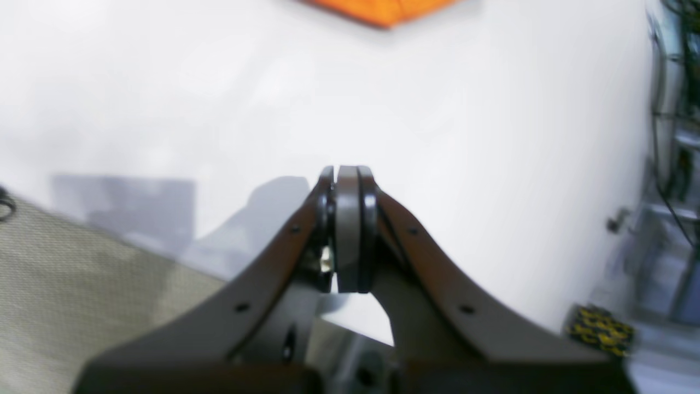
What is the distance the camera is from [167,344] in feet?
0.160

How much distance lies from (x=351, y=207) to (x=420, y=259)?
0.094ft

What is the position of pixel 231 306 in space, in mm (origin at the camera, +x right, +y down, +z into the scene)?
(-23, 22, 59)

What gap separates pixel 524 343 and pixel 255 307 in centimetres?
4.9

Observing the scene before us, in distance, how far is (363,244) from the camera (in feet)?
0.310

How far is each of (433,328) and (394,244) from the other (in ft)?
0.080

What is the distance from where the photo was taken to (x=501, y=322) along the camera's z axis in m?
0.056

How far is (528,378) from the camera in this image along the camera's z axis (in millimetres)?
37

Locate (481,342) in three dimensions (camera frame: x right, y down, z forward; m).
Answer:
(0.022, 0.024, 0.050)

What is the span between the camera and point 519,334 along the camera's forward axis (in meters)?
0.053

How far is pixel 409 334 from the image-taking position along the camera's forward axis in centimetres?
7.6

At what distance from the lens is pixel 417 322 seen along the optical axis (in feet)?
0.231

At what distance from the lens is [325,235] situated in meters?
0.097

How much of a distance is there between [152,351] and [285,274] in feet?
0.091

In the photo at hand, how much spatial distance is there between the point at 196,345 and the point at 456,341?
0.147 ft

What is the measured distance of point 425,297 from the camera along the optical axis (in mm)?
65

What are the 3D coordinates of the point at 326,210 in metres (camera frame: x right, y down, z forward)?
(-0.008, 0.004, 0.097)
